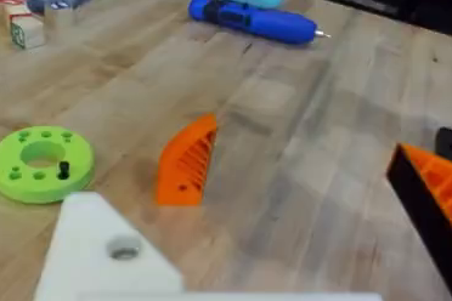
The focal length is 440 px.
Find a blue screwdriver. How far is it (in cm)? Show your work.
Position in the image: (254, 21)
Opposite edges: (190, 3), (315, 35)
Size in pixels = √((315 − 190)² + (35 − 3)²) = 129 px
Real size ≈ 20.3 cm
Distance from the camera = focal length × real size / size in pixels = 440 × 20.3 / 129 = 69.2 cm
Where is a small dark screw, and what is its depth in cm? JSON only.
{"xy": [62, 170], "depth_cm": 37.1}
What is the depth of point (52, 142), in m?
0.409
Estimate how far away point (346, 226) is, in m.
0.401
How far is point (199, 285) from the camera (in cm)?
33.0
